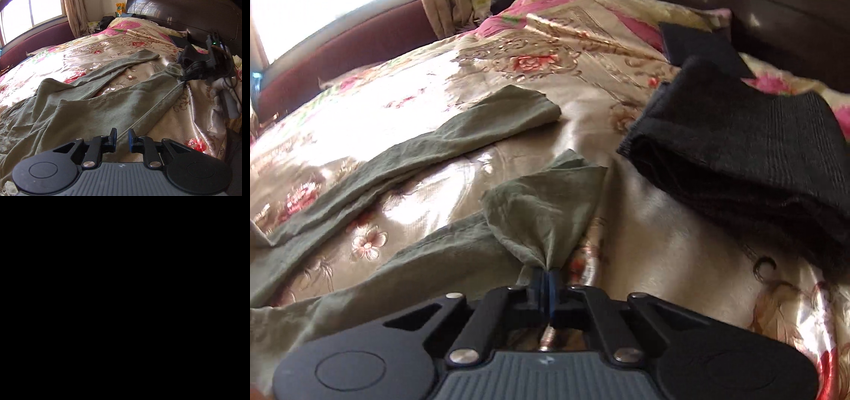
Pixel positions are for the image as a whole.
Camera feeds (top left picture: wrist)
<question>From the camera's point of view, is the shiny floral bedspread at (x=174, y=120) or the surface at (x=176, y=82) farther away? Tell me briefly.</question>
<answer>The surface at (x=176, y=82), I'd say.</answer>
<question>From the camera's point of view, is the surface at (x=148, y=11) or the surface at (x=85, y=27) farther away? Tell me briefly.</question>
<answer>The surface at (x=85, y=27), I'd say.</answer>
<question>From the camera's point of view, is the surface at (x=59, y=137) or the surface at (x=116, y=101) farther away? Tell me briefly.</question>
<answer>The surface at (x=116, y=101), I'd say.</answer>
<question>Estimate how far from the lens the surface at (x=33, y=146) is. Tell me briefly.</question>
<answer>Somewhere near 16.2 centimetres.</answer>
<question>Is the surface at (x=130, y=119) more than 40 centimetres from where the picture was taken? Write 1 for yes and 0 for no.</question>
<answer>0</answer>
